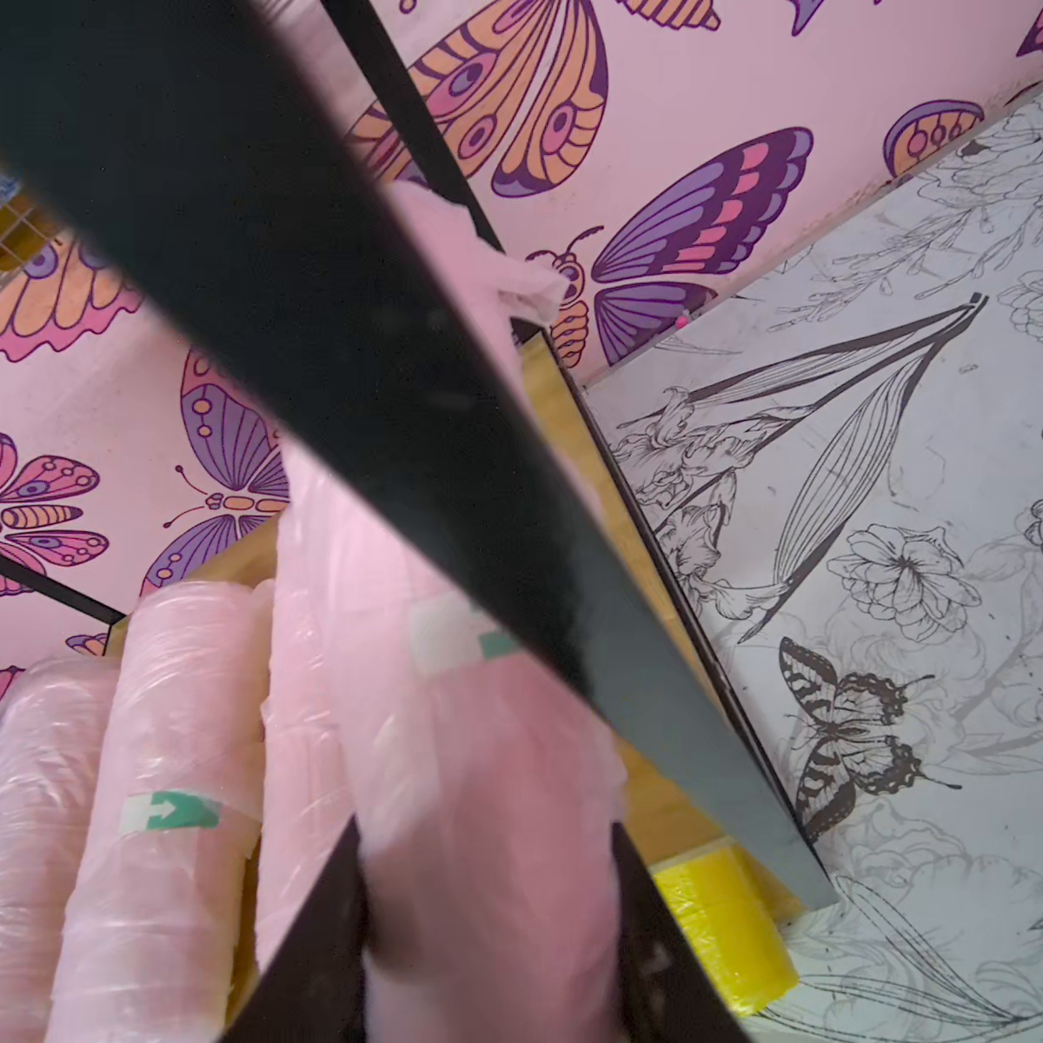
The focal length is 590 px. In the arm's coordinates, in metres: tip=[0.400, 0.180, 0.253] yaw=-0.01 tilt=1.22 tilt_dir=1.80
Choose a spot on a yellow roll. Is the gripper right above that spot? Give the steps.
Yellow roll: pixel (707, 885)
Spot straight below the gripper: (485, 846)
Offset right in the image ≈ -0.013 m (measured parallel to the ground, though from here the point appears right of the landing spot)
Offset up in the image ≈ 0.021 m (measured parallel to the ground, though from here the point appears below the landing spot)
Image right, in the arm's axes = (cos(yaw), sin(yaw)) = (cos(-0.01), sin(-0.01)) = (1.000, -0.010)
Image up, in the arm's axes = (-sin(yaw), cos(yaw)) = (0.010, 1.000)
Move = offset right · image right + offset up · image up = -0.013 · (1.000, -0.010) + 0.021 · (0.010, 1.000) = (-0.013, 0.021) m
Goal = tip + move = (0.400, 0.180) + (-0.013, 0.021) = (0.387, 0.201) m
Length of the move = √((-0.013)² + 0.021²) = 0.025 m
Lined up (within 0.02 m)? 0.025 ≥ 0.02, so no
